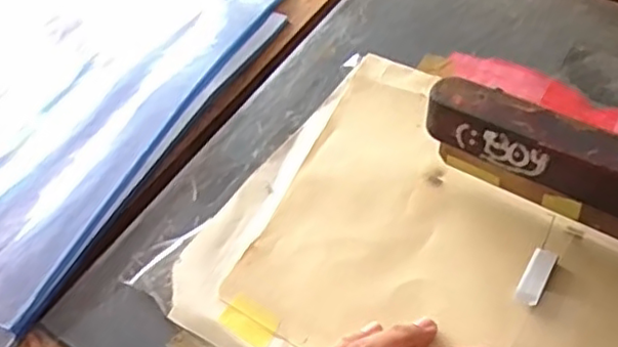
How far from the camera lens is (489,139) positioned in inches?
13.18

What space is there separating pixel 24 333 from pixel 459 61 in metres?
0.313

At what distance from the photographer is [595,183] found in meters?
0.314

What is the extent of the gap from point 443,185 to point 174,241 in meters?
0.157

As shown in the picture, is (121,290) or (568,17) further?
(568,17)

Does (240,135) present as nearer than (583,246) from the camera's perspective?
No

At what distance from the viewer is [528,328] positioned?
32.6 cm

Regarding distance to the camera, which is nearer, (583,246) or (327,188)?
(583,246)

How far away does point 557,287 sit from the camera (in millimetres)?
334

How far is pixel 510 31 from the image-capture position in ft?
1.536

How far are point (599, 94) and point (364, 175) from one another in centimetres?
16.6

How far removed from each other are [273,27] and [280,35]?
0.034 feet

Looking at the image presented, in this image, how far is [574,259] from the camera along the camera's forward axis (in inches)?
13.53

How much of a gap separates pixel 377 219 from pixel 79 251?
0.548 feet

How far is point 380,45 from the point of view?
0.468 meters

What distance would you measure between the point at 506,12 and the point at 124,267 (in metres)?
0.317

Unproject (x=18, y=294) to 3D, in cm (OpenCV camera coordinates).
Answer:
(-15.4, 6.4, 36.3)

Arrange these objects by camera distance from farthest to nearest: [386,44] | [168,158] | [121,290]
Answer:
[386,44] > [168,158] > [121,290]

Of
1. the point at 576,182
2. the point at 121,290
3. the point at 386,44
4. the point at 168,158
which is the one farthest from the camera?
the point at 386,44

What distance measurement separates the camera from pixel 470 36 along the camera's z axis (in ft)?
1.533

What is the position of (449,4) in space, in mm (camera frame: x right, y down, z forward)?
(104, -125, 490)

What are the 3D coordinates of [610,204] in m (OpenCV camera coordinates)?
(0.147, 0.015, 0.318)

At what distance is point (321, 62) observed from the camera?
46.3cm
